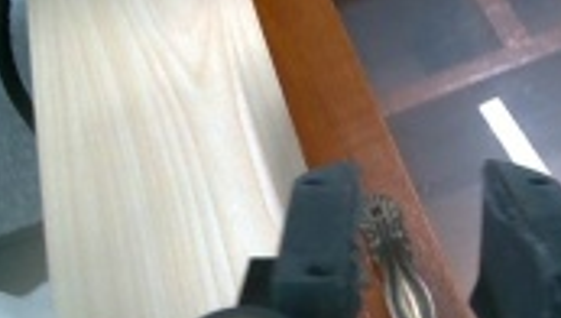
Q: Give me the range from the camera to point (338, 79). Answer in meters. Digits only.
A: 0.205
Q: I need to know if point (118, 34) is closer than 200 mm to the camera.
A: no
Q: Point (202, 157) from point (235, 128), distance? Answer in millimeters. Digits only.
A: 17
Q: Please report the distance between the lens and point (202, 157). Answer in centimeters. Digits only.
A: 27.0
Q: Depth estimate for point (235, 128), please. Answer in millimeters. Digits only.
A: 274
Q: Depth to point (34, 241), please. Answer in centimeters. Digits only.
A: 45.8
